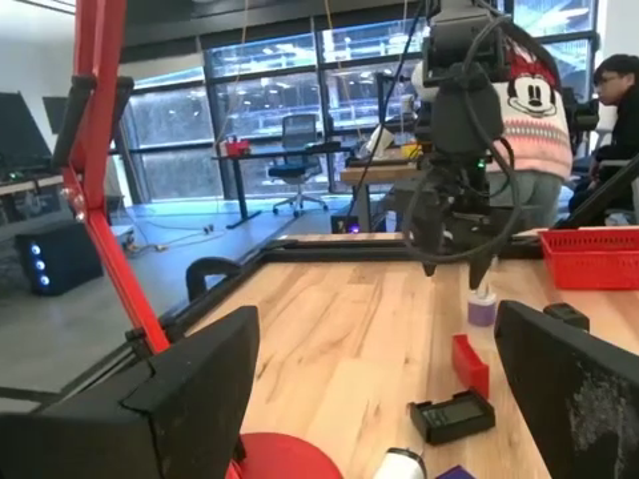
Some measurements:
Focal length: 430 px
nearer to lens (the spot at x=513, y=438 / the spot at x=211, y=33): The spot at x=513, y=438.
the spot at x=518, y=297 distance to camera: 57 centimetres.
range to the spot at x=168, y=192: 520 centimetres.
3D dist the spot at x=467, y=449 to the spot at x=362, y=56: 448 centimetres.
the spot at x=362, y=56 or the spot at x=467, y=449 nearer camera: The spot at x=467, y=449.
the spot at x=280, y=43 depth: 449 centimetres.
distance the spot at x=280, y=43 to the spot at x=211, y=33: 78 centimetres.
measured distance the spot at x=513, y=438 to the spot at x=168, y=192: 529 centimetres.
